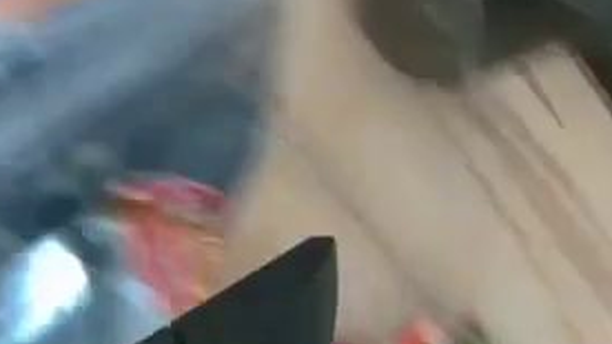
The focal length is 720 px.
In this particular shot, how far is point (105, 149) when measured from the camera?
24.4 centimetres

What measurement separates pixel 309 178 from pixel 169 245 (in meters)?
0.069

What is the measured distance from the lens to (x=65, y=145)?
0.240 metres

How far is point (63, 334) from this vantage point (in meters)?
0.222

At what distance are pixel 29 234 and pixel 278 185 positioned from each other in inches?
3.21

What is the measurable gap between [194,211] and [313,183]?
5.8 centimetres

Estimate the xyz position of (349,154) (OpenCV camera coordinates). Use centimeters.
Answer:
(1.8, -0.7, 28.5)

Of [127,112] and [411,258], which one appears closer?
[127,112]

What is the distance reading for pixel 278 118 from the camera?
10.86 inches

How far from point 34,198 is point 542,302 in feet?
0.660

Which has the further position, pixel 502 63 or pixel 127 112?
pixel 502 63

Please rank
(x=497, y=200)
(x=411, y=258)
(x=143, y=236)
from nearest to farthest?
(x=143, y=236)
(x=411, y=258)
(x=497, y=200)

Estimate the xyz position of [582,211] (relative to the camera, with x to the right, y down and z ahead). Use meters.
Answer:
(0.133, 0.020, 0.331)

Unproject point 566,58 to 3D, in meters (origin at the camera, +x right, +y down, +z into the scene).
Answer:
(0.138, -0.060, 0.363)

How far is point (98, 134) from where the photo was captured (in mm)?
245

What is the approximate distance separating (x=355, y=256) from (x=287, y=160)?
44 mm

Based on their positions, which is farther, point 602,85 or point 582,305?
point 602,85

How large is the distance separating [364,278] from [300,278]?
0.596ft

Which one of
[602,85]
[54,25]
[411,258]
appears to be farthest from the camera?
[602,85]

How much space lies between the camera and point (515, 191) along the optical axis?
1.039 feet

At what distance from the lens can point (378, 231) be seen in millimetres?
278

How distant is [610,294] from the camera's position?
1.052 feet

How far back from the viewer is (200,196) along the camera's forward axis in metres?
0.234
